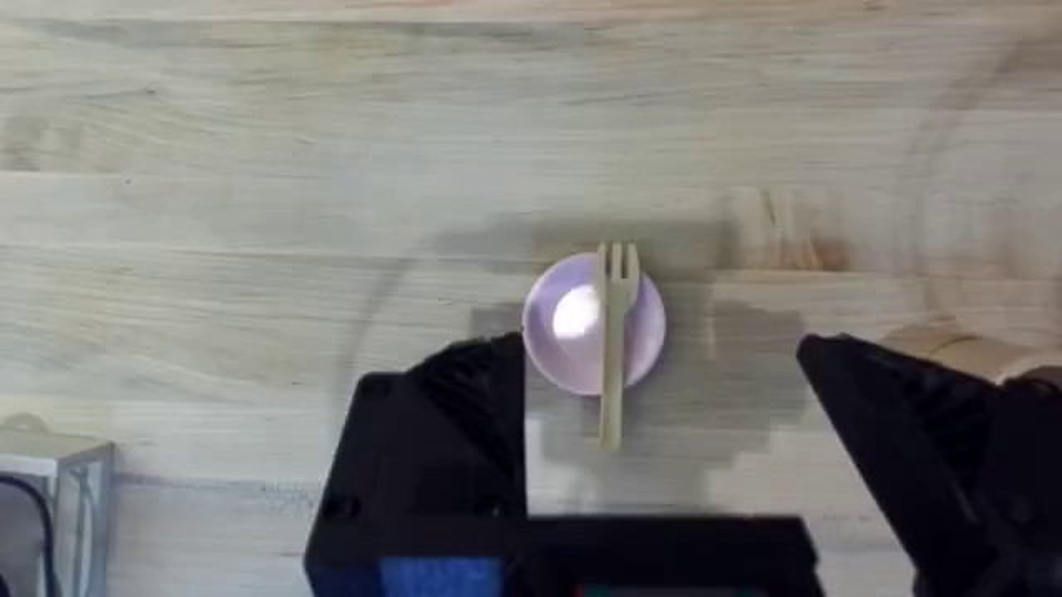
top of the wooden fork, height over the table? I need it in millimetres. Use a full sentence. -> The top of the wooden fork is 18 mm above the table.
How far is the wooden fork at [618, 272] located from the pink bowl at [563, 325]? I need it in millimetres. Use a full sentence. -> The estimated distance from the pink bowl at [563, 325] to the wooden fork at [618, 272] is 44 mm.
